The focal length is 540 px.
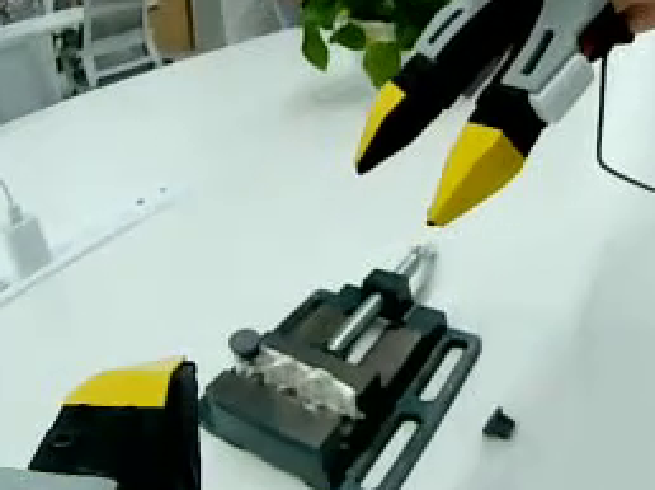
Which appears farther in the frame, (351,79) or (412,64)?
(351,79)

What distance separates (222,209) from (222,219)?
2.3cm

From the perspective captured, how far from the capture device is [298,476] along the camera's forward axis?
28.6 cm

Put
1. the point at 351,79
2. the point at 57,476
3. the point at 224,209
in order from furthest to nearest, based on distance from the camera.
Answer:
1. the point at 351,79
2. the point at 224,209
3. the point at 57,476

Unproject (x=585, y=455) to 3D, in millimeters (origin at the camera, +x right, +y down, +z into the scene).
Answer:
(136, 127, 264)

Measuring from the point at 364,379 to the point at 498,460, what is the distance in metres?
0.09

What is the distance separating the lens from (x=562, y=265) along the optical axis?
1.380 feet

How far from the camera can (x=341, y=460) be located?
10.71 inches

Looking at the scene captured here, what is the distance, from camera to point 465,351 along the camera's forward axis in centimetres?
34.7

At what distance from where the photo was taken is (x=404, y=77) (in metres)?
0.27

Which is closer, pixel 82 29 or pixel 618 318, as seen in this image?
pixel 618 318

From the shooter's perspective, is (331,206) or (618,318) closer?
(618,318)

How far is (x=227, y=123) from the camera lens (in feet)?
2.70

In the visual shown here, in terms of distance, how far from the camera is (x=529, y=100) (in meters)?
0.21

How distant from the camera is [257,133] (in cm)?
76.8

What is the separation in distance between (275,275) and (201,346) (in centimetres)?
9.9

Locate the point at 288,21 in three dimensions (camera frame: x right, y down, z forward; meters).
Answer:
(-0.151, -0.719, 1.655)

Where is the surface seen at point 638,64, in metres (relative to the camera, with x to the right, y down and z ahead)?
(0.640, -0.364, 0.929)

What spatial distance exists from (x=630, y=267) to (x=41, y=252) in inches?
21.46

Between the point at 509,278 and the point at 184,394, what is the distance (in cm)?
35.3

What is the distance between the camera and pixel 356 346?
1.128 ft

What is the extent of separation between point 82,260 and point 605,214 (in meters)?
0.52

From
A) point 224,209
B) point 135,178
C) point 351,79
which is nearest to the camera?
point 224,209
